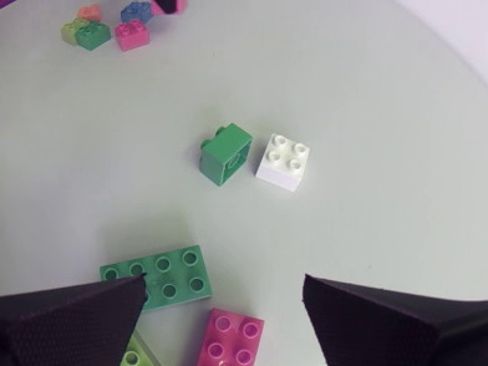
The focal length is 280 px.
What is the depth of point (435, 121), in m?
0.280
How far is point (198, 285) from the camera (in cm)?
15.8
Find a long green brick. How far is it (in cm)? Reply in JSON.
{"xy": [158, 276], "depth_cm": 15.7}
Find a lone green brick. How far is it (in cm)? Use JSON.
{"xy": [224, 153], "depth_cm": 18.2}
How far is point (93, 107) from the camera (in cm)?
22.5
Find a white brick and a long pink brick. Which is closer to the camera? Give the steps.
White brick: at (283, 163), depth ≈ 19.7 cm
Long pink brick: at (228, 362), depth ≈ 14.2 cm
Compare the depths: 14.2 < 19.7
Closer to the camera: long pink brick
